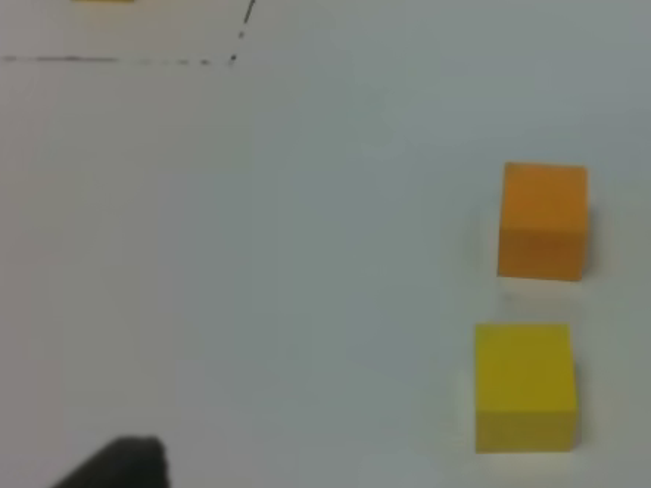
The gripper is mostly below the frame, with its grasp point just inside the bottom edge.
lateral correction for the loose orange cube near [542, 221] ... Right: 0.044 meters
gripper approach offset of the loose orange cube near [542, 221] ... 0.277 meters
